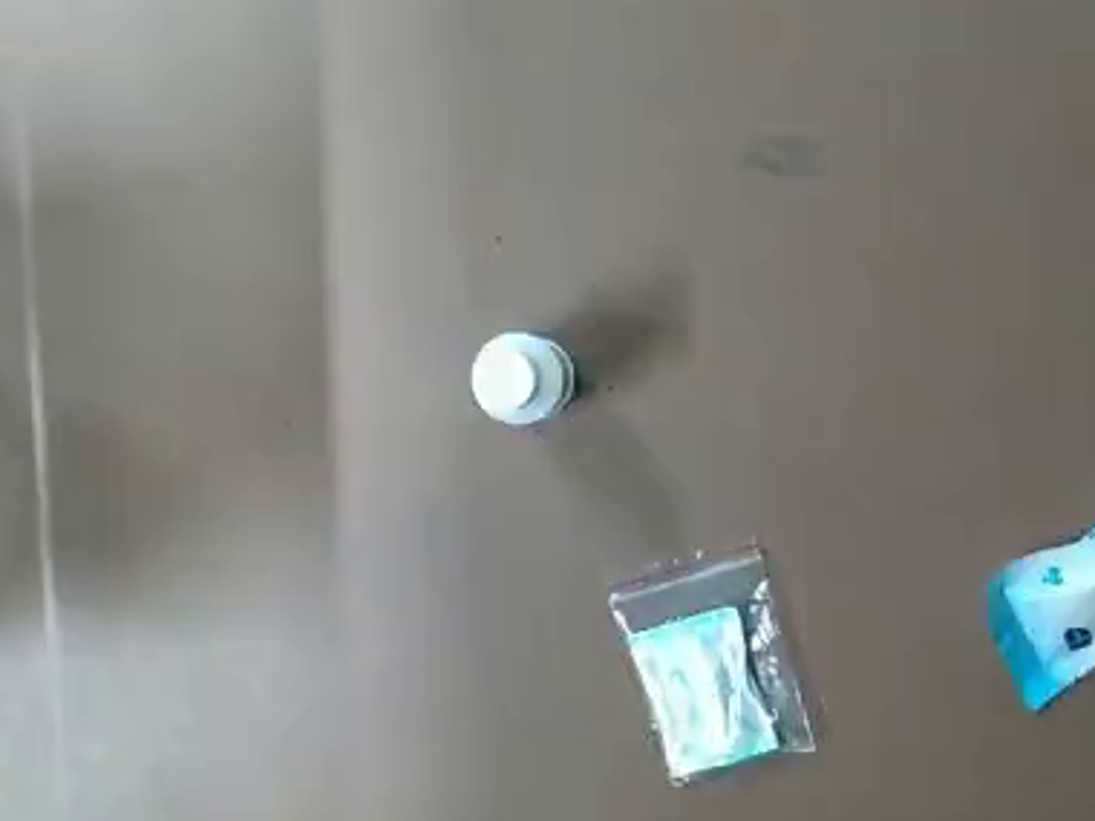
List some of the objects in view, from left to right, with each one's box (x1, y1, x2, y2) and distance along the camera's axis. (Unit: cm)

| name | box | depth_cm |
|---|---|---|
| white bottle | [470, 331, 576, 426] | 53.4 |
| clear plastic bag | [608, 547, 815, 784] | 64.1 |

